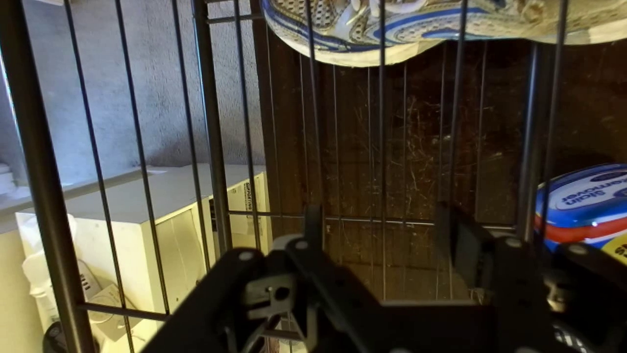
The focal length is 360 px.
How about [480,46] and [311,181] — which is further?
[311,181]

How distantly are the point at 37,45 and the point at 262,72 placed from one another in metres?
1.581

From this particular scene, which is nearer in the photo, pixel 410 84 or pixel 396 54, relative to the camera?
pixel 396 54

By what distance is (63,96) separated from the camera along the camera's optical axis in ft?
5.111

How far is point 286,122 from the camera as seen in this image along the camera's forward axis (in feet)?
1.595

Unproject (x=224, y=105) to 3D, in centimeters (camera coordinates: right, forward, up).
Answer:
(-32.4, 127.6, 26.1)

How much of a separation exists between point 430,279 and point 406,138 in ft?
0.639

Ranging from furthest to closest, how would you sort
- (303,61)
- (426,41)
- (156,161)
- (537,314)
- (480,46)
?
(156,161)
(303,61)
(480,46)
(426,41)
(537,314)

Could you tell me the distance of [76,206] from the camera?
2.940ft

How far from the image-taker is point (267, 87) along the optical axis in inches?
18.87

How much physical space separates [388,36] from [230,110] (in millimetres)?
1085

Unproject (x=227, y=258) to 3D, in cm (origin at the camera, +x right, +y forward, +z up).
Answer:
(-2.8, 11.4, -2.5)

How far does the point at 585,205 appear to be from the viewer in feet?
1.052

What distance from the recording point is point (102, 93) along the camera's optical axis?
4.915 feet

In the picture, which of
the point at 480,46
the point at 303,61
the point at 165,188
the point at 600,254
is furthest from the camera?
the point at 165,188

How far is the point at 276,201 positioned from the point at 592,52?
1.341 ft

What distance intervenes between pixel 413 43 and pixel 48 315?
1026 millimetres

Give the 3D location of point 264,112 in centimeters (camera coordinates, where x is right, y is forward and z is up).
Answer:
(-7.0, 48.9, 9.0)

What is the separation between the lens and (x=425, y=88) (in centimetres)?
42.7

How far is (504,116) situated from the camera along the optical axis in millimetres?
411

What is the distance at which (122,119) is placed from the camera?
1496 mm

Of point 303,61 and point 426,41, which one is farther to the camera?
point 303,61

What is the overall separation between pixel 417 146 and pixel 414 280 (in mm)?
185
